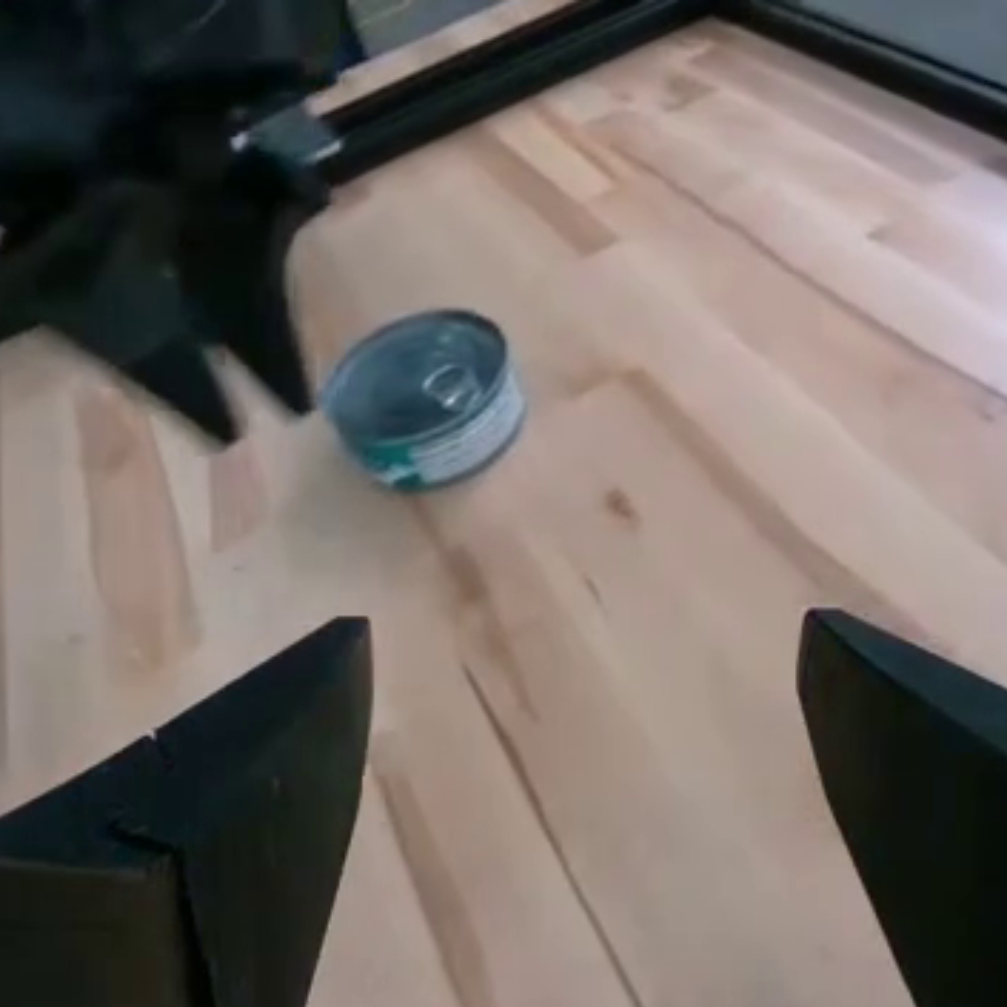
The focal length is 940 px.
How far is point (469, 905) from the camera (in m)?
0.279
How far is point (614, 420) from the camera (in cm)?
40.4
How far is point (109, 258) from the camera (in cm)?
26.1
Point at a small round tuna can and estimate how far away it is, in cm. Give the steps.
Pixel: (429, 397)
Edges: (344, 441), (513, 357)
Span in the image = √((513 - 344)² + (441 - 357)²) = 189 px
Real span ≈ 7.8 cm
Depth = focal length · real span / span in the image = 940 · 7.8 / 189 = 38.8 cm
